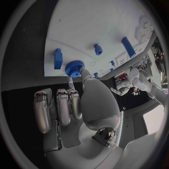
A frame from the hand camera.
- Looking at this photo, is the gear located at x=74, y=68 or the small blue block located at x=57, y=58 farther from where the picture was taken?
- the gear
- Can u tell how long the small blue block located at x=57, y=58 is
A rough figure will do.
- approximately 3 centimeters
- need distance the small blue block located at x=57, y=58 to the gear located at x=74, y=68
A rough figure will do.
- approximately 7 centimeters
